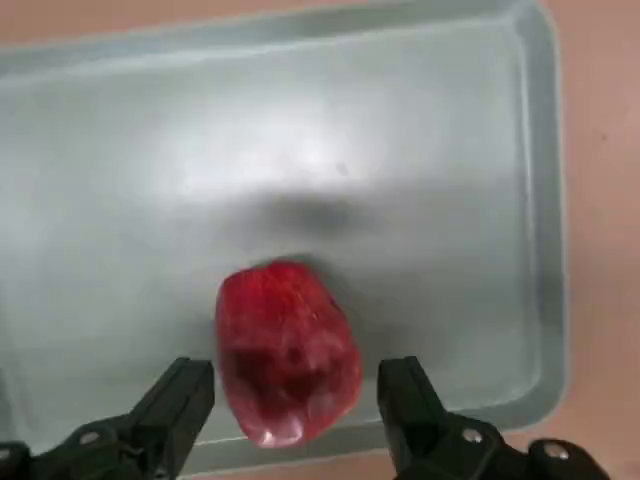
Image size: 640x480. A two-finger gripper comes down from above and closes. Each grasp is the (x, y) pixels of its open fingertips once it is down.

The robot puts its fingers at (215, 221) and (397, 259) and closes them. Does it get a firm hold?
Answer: No

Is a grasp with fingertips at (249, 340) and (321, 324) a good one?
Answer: No

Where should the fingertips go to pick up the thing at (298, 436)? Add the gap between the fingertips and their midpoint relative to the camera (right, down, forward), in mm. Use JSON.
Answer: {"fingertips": [[209, 368], [364, 320]], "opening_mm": 80, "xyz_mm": [-18, 49, 188]}

